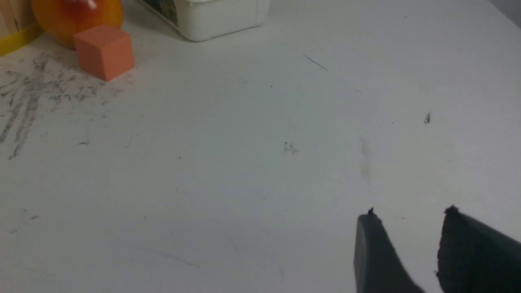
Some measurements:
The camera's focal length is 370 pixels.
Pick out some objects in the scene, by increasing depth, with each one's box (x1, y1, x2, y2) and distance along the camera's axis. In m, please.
1. orange cube: [74, 25, 135, 81], 0.337 m
2. yellow wooden object: [0, 22, 42, 56], 0.371 m

